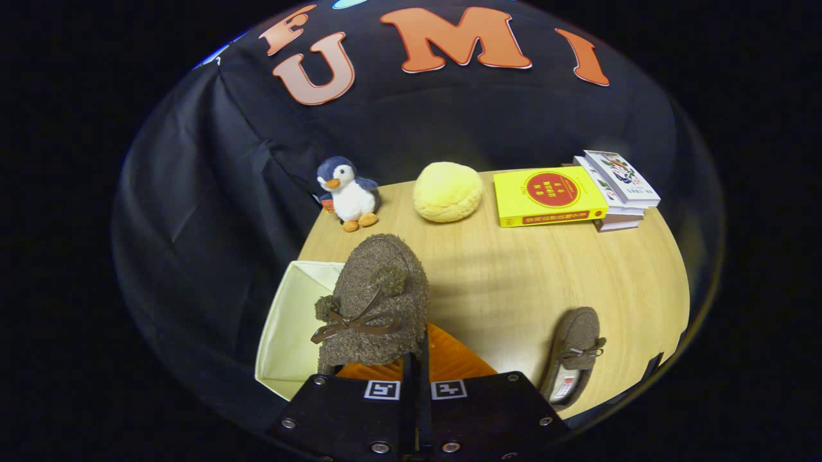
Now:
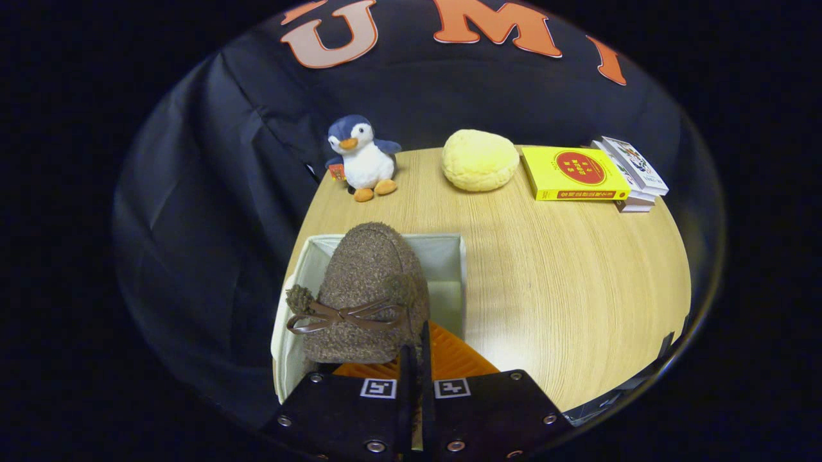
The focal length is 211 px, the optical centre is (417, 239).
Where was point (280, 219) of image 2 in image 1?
[288, 241]
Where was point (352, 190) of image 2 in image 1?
[342, 221]
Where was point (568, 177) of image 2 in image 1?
[535, 201]
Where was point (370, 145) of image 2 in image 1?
[351, 183]
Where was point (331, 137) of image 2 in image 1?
[319, 177]
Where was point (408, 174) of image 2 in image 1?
[389, 207]
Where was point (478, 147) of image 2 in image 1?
[439, 181]
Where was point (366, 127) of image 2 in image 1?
[346, 168]
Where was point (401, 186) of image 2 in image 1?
[382, 218]
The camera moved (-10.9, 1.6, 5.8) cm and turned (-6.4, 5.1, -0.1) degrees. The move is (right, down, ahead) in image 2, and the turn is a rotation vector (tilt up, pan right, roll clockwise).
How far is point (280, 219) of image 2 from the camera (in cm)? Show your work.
In image 1: (288, 241)
Lens distortion: too large to triangulate
Depth by eye: about 73.5 cm
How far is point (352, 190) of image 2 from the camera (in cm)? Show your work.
In image 1: (342, 221)
Lens distortion: too large to triangulate
Depth by eye: about 50.1 cm
